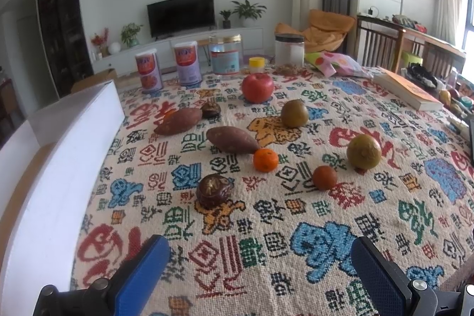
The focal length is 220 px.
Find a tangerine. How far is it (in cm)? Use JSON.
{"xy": [266, 159], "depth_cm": 28.2}
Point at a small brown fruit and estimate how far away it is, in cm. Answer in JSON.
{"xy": [324, 178], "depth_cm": 25.8}
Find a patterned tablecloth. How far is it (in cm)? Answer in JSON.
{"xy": [297, 259], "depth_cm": 20.4}
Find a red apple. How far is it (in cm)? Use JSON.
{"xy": [257, 87], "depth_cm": 41.3}
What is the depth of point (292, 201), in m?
0.26
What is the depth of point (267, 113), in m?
0.41
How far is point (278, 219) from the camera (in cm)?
24.0
